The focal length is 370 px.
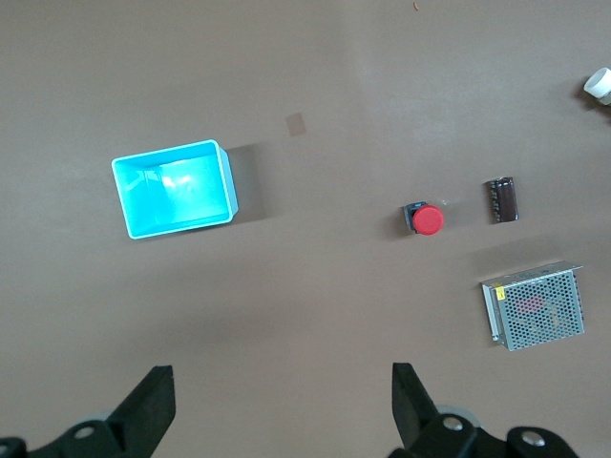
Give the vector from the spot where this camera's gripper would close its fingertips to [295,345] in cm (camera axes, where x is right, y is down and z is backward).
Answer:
(-1.0, 11.5, -41.7)

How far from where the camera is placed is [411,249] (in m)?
0.556

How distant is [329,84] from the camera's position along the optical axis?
52.9 centimetres

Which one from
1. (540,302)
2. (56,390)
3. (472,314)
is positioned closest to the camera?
(540,302)

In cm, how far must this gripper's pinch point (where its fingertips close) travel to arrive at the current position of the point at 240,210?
41.5

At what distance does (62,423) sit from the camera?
61.3 cm

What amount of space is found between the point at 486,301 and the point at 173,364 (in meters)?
0.499

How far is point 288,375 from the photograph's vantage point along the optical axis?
0.589 m

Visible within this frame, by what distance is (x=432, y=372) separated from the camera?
580mm

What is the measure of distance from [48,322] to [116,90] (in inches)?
15.09

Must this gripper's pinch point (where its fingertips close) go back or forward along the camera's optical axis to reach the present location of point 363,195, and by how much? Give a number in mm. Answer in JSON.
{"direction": "forward", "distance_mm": 384}

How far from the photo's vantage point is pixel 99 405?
60.7cm

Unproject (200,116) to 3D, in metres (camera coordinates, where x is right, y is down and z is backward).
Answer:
(-0.158, -0.171, -0.541)

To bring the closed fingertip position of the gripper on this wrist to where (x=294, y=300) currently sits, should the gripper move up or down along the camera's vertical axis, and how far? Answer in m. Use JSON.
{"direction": "down", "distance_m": 0.041}

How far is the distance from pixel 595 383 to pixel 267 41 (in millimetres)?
719

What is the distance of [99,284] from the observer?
0.580 meters

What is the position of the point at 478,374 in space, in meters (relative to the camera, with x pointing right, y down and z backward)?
(0.268, 0.223, -0.578)

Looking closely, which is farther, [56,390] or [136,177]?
[56,390]

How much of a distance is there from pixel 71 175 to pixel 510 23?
2.217 ft

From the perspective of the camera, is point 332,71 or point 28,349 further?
point 28,349

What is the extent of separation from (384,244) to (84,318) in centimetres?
48.9

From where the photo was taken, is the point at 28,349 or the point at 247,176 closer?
the point at 247,176

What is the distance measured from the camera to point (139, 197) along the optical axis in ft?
1.735

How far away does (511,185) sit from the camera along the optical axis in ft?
1.697

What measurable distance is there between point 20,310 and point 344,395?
1.764 feet

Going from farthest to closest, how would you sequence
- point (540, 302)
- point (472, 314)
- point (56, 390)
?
1. point (56, 390)
2. point (472, 314)
3. point (540, 302)

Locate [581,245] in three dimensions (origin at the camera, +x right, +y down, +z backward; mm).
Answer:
(408, 19, -547)
